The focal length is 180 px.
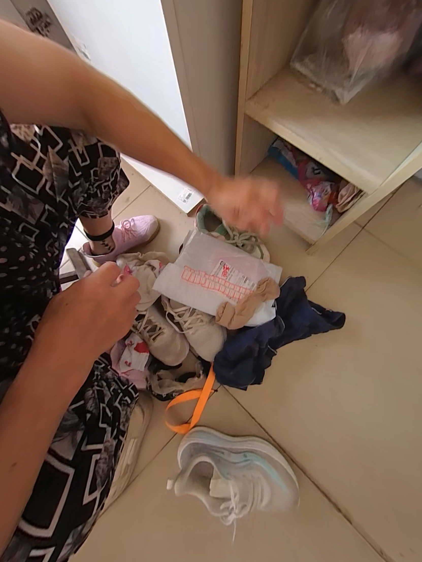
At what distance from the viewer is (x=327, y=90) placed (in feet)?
1.02

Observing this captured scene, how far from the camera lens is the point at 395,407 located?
507 mm

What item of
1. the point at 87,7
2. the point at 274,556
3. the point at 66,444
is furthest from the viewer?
the point at 274,556

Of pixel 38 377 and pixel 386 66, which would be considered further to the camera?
pixel 386 66

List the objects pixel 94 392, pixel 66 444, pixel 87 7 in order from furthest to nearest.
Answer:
pixel 87 7, pixel 94 392, pixel 66 444

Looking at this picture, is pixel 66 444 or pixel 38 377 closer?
pixel 38 377

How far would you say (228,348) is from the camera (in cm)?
43.0

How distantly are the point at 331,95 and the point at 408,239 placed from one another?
1.515 ft

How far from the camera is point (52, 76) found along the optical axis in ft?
0.61

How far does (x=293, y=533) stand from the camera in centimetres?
65.1

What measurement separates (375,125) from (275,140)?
257 millimetres

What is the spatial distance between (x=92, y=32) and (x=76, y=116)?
0.34 meters

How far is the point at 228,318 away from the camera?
0.42 metres

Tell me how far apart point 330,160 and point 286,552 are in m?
1.13

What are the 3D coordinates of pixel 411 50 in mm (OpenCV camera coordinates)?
(300, -346, 276)

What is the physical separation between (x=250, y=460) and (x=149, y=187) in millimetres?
804

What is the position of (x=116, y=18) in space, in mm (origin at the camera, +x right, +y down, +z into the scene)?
(-160, -447, 314)

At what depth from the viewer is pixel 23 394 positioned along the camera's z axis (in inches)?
5.80

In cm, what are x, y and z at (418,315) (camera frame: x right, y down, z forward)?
(59.3, 9.7, 52.6)

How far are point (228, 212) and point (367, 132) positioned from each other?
261 mm

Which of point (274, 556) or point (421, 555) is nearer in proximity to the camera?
point (421, 555)

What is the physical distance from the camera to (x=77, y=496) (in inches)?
7.09

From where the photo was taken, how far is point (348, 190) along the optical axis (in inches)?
16.85
